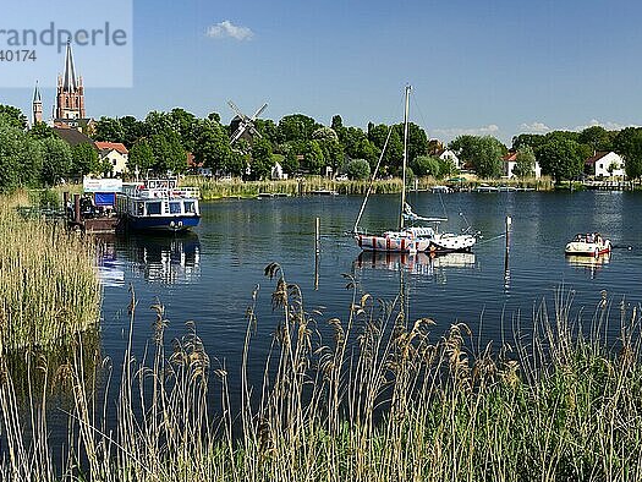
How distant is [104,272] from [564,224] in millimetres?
33310

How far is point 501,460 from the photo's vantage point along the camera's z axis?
24.4 ft

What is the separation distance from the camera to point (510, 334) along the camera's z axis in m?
18.7

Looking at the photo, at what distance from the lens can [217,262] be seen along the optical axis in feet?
112

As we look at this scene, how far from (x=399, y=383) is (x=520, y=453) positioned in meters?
1.79

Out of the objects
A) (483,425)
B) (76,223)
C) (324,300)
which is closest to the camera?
(483,425)

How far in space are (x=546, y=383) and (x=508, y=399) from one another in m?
0.79

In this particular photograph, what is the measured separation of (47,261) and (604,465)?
14322mm

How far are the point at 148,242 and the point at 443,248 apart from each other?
15562mm

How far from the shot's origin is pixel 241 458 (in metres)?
8.49

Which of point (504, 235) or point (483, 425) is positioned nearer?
point (483, 425)

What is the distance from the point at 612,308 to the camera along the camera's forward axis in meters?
22.5

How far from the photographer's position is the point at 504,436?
26.0 feet

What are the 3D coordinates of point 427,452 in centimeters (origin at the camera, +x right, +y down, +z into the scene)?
(83, 165, 672)

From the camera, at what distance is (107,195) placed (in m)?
51.6

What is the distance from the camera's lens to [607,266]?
32.4 m

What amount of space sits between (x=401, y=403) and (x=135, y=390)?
27.4 feet

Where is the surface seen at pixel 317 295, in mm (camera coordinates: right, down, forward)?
(-108, 1595, 25123)

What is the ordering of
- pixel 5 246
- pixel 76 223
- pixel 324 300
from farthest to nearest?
pixel 76 223
pixel 324 300
pixel 5 246

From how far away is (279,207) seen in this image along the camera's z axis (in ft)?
232

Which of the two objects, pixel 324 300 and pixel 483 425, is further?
pixel 324 300

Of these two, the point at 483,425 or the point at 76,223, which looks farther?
the point at 76,223

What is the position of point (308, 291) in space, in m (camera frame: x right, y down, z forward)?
(-0.37, 1.53, 25.84)
